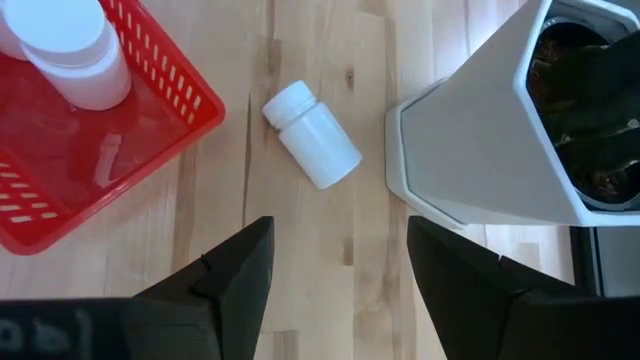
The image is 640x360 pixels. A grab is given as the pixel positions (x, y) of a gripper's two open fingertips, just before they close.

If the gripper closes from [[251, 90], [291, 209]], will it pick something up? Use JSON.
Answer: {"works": false, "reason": "slips"}

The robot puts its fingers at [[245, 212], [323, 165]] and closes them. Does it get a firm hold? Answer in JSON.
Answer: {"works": false, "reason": "finger_hits_object"}

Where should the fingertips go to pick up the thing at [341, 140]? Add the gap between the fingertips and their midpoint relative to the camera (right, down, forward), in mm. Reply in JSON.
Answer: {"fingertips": [[284, 85], [319, 200]], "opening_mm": 90, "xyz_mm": [-12, -26, 242]}

